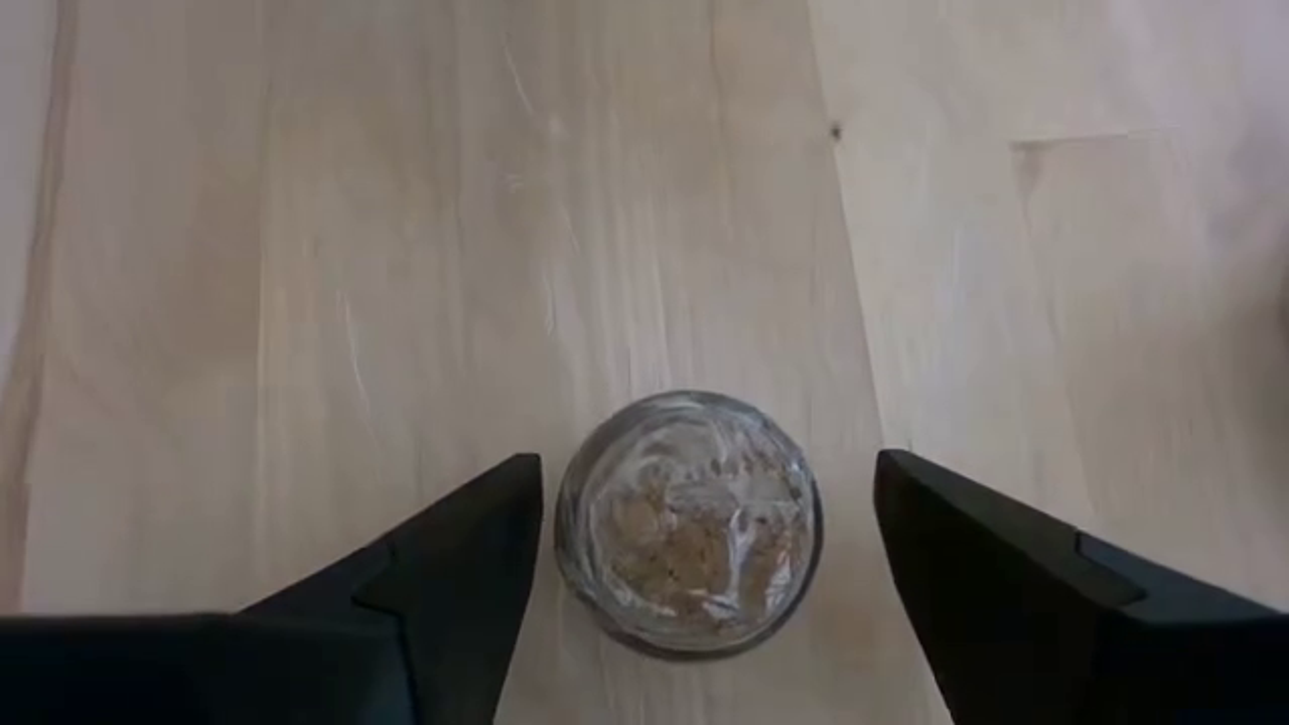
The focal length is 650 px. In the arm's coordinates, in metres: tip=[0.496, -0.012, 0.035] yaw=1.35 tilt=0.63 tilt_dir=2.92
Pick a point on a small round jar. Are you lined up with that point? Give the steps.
Small round jar: at (685, 522)
Going straight down, the gripper lands at: (711, 475)
Error right in the image ≈ -0.006 m
Error up in the image ≈ -0.009 m
Image right, in the arm's axes = (cos(yaw), sin(yaw)) = (cos(1.35), sin(1.35)) = (0.219, 0.976)
Image up, in the arm's axes = (-sin(yaw), cos(yaw)) = (-0.976, 0.219)
Move = error right × image right + error up × image up = -0.006 × (0.219, 0.976) + (-0.009) × (-0.976, 0.219) = (0.007, -0.008) m
Target = tip + move = (0.496, -0.012) + (0.007, -0.008) = (0.503, -0.020) m
Distance to move = √(0.007² + (-0.008)²) = 0.011 m
Lined up (within 0.02 m)? 0.011 < 0.02, so yes
